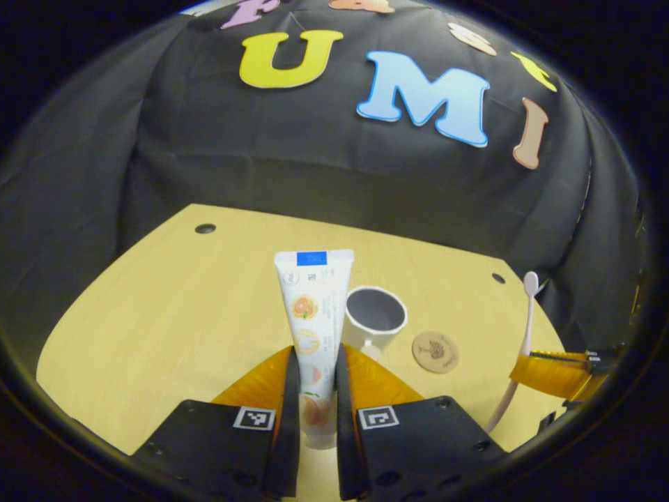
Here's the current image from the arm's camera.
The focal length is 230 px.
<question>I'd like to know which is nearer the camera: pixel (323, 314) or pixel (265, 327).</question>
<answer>Pixel (323, 314)</answer>
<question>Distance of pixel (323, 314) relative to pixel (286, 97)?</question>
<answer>0.629 metres</answer>
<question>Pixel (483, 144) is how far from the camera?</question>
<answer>0.465 metres</answer>
